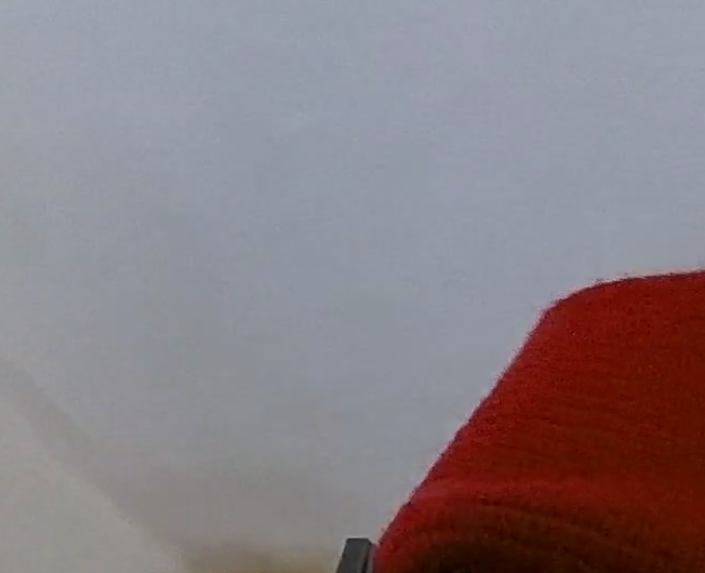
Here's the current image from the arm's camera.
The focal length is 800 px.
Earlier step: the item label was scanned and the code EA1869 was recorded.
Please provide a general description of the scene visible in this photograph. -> The photograph shows a plain, pale greyish surface filling most of the view, with soft shading toward the lower left. A red item that looks like ribbed or knitted fabric occupies the lower right, and a small dark grey object is partly visible beside it at the bottom edge.
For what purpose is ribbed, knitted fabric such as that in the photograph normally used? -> Such fabric is normally used to make warm clothing and accessories.
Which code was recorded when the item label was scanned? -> The recorded code was EA1869.
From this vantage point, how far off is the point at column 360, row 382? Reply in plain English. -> About 47 cm.
